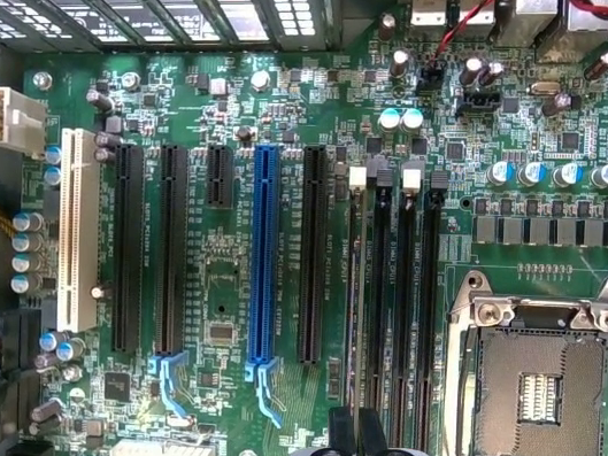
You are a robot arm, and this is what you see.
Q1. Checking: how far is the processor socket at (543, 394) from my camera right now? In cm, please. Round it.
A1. 18 cm or so.

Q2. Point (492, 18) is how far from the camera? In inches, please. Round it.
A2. Looks like 7 in.

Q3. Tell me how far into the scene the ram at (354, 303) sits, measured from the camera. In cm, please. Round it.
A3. 19 cm, roughly.

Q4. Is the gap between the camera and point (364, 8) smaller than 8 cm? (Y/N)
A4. N

